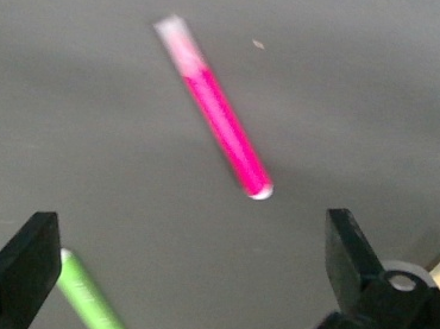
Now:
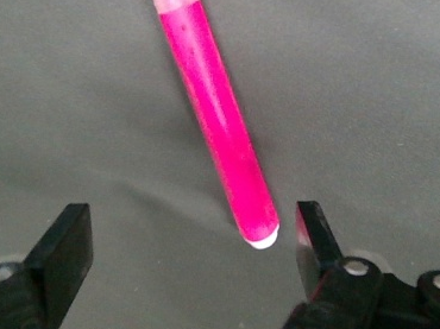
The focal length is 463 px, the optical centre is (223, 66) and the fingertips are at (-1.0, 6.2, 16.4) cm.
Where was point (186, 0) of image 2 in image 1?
[201, 69]
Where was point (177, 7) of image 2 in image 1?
[195, 73]
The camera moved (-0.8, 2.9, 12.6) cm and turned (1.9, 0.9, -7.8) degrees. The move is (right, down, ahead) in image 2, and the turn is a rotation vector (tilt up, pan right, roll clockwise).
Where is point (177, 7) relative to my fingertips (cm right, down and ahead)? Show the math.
Same point in image 1: (195, 73)
Lens distortion: small
Without the rotation = (195, 73) rotated by (-1.9, -0.9, 7.8) degrees = (186, 84)
Disparity in y = 84 - 7 = 77 px
Pixels from centre = 84 - 66 = 18 px
Depth = (focal length * move down - pixels from centre * move ahead) / disparity = (463 * 2.9 - 18 * 12.6) / 77 = (1342.7 - 226.8) / 77 = 1115.9 / 77 = 14.5 cm
Right of the camera = (x - centre x) * depth / focal length = (177 - 223) * 14.5 / 463 = -1.4 cm
Down from the camera = (y - centre y) * depth / focal length = (7 - 66) * 14.5 / 463 = -1.8 cm
From the fingertips = (right, down, depth) - fingertips = (-1.4, -1.8, 14.5) - (-1.0, 6.2, 16.4) = (-0.4, -8.0, -1.9) cm
Between the fingers? no
